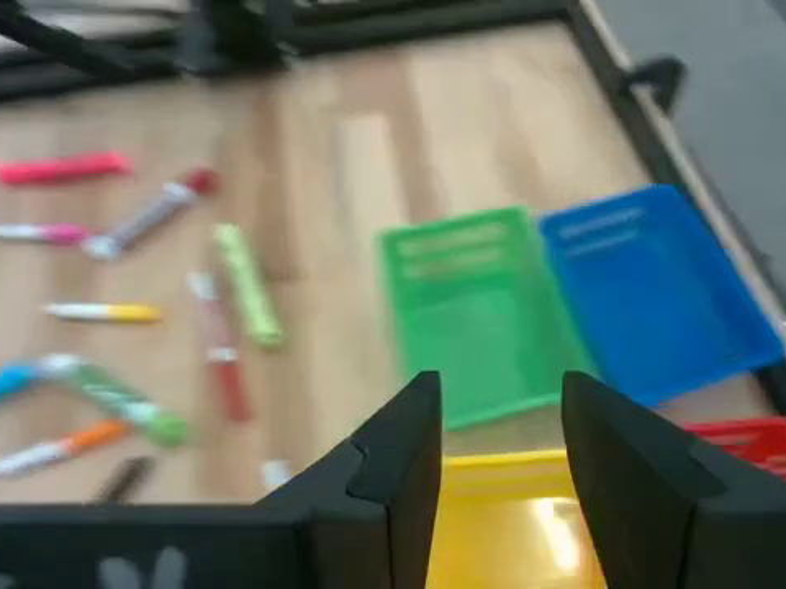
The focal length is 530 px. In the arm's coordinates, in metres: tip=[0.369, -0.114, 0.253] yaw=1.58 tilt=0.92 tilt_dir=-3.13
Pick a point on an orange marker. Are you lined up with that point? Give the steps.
Orange marker: at (46, 452)
Spot straight below the gripper: (469, 548)
Error right in the image: about -0.287 m
Error up in the image: about 0.058 m
Image right, in the arm's axes = (cos(yaw), sin(yaw)) = (cos(1.58), sin(1.58)) = (-0.009, 1.000)
Image up, in the arm's axes = (-sin(yaw), cos(yaw)) = (-1.000, -0.009)
Move = error right * image right + error up * image up = -0.287 * (-0.009, 1.000) + 0.058 * (-1.000, -0.009) = (-0.055, -0.288) m
Goal = tip + move = (0.369, -0.114) + (-0.055, -0.288) = (0.314, -0.402) m
Length of the move = sqrt((-0.055)^2 + (-0.288)^2) = 0.293 m
Lined up (within 0.02 m)? 0.293 >= 0.02, so no
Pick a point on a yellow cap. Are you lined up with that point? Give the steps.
Yellow cap: at (123, 311)
Spot straight below the gripper: (469, 548)
Error right in the image: about -0.268 m
Error up in the image: about 0.167 m
Image right, in the arm's axes = (cos(yaw), sin(yaw)) = (cos(1.58), sin(1.58)) = (-0.009, 1.000)
Image up, in the arm's axes = (-sin(yaw), cos(yaw)) = (-1.000, -0.009)
Move = error right * image right + error up * image up = -0.268 * (-0.009, 1.000) + 0.167 * (-1.000, -0.009) = (-0.165, -0.270) m
Goal = tip + move = (0.369, -0.114) + (-0.165, -0.270) = (0.204, -0.384) m
Length of the move = sqrt((-0.165)^2 + (-0.270)^2) = 0.316 m
Lined up (within 0.02 m)? 0.316 >= 0.02, so no
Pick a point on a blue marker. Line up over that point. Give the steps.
Blue marker: at (13, 377)
Spot straight below the gripper: (469, 548)
Error right in the image: about -0.329 m
Error up in the image: about 0.110 m
Image right, in the arm's axes = (cos(yaw), sin(yaw)) = (cos(1.58), sin(1.58)) = (-0.009, 1.000)
Image up, in the arm's axes = (-sin(yaw), cos(yaw)) = (-1.000, -0.009)
Move = error right * image right + error up * image up = -0.329 * (-0.009, 1.000) + 0.110 * (-1.000, -0.009) = (-0.107, -0.330) m
Goal = tip + move = (0.369, -0.114) + (-0.107, -0.330) = (0.262, -0.444) m
Length of the move = sqrt((-0.107)^2 + (-0.330)^2) = 0.347 m
Lined up before moving (within 0.02 m)? 0.347 >= 0.02, so no
